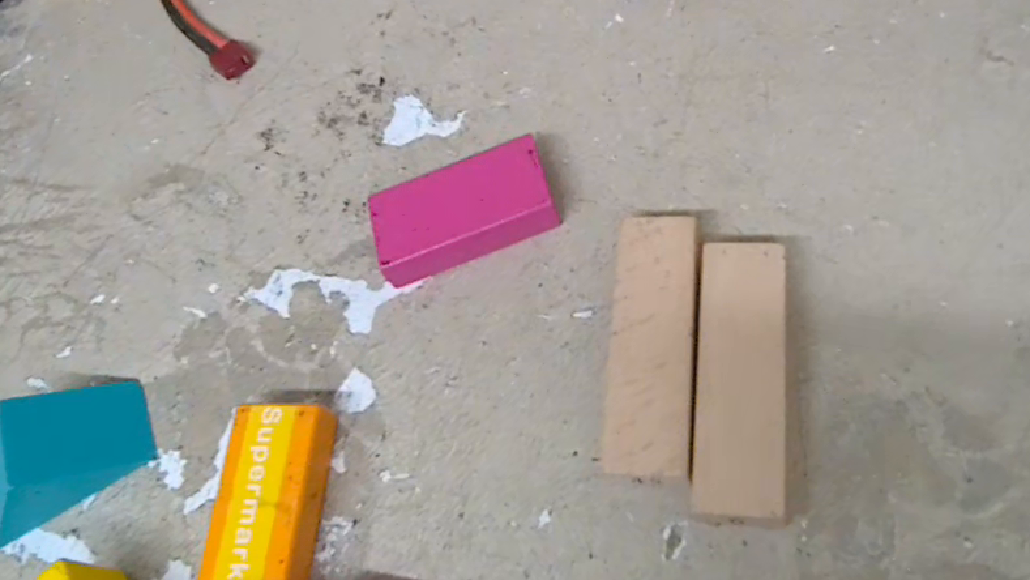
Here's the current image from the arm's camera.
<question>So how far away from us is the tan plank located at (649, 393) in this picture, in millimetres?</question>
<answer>approximately 254 millimetres</answer>
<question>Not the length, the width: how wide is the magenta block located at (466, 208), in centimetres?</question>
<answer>approximately 3.1 centimetres</answer>
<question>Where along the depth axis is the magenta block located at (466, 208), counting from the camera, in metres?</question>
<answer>approximately 0.292 metres</answer>
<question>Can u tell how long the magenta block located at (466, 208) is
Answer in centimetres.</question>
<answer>approximately 6.0 centimetres</answer>
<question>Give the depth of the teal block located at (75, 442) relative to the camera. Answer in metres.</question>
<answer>approximately 0.279 metres</answer>
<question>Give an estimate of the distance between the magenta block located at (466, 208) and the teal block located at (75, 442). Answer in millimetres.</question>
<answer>approximately 141 millimetres</answer>
